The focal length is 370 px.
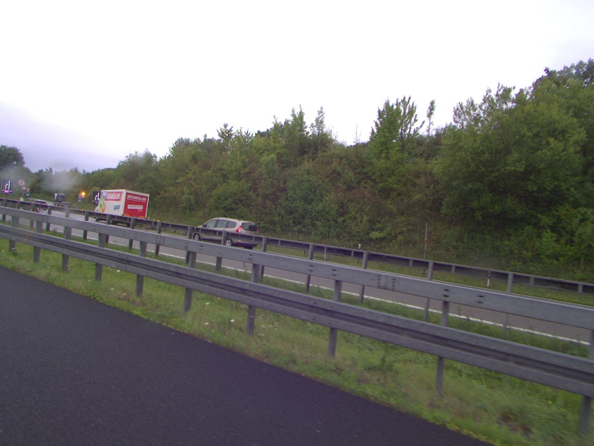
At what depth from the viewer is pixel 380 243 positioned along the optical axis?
2713 cm

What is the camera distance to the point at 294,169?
3836 centimetres

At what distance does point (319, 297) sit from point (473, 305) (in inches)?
178

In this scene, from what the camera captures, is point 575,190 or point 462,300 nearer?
point 462,300

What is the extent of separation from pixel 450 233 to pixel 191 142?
1843 inches

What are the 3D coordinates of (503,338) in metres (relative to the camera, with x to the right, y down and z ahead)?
(3.61, 1.94, 6.52)

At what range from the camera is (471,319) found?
22.6 feet

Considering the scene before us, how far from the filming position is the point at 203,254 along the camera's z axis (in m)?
5.75

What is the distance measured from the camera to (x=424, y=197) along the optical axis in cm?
3094

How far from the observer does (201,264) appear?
1049 cm

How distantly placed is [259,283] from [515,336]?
4590 millimetres

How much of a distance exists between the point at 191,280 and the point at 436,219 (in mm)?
25778

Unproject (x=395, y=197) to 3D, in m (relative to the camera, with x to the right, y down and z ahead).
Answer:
(8.70, -2.19, 32.75)

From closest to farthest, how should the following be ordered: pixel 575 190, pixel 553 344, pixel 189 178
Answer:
pixel 553 344
pixel 575 190
pixel 189 178

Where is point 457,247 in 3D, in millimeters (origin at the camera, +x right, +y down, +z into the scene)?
(10611, 1552, 24688)

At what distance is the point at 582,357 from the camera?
5.87m

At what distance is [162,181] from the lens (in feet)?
167

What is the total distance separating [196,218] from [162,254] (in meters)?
30.0

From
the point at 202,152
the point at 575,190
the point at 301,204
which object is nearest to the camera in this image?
the point at 575,190

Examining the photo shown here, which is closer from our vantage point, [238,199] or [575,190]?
[575,190]

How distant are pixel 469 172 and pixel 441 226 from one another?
485 cm

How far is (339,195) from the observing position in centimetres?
3059

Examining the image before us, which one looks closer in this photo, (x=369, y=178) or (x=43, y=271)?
(x=43, y=271)
